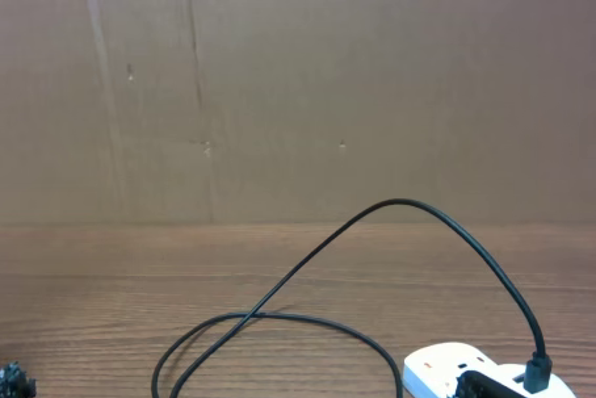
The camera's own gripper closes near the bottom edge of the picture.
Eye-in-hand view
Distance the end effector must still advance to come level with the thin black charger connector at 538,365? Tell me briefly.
112 millimeters forward.
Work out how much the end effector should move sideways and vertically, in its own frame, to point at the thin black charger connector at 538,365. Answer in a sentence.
You'd move 160 millimeters right and 92 millimeters down.
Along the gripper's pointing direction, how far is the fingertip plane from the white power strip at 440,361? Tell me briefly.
Close to 176 millimeters.
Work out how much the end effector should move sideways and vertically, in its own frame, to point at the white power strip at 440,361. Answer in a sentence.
It's 141 millimeters right and 145 millimeters down in the gripper's frame.
